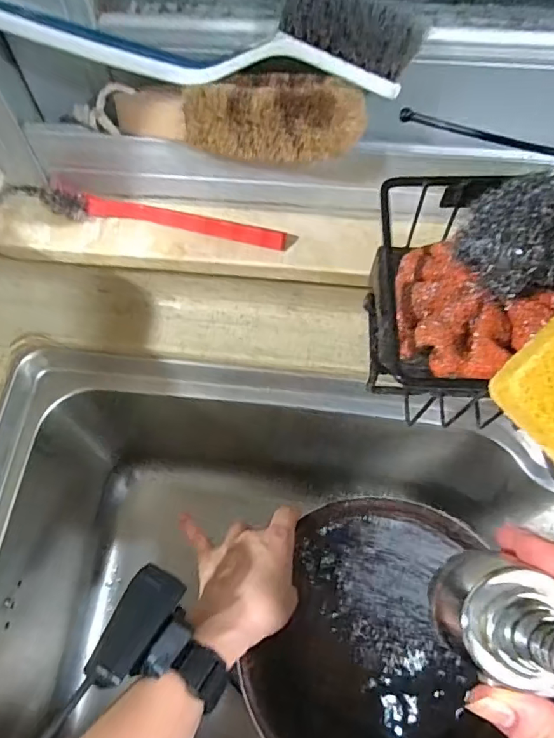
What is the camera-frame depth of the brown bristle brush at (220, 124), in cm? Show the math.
Edge pixels: (73, 113), (366, 113)
Physical size across the line of sight: about 17.6 cm
Size in the image = 366 - 73 = 293 px
Focal length: about 510 px
Depth = focal length * physical size / size in the image = 510 * 17.6 / 293 = 30.6 cm
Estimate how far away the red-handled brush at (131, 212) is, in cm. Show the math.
Edge pixels: (2, 193), (293, 243)
Physical size across the line of sight: about 20.3 cm
Size in the image = sqrt((293 - 2)^2 + (243 - 193)^2) = 295 px
Depth = focal length * physical size / size in the image = 510 * 20.3 / 295 = 35.1 cm
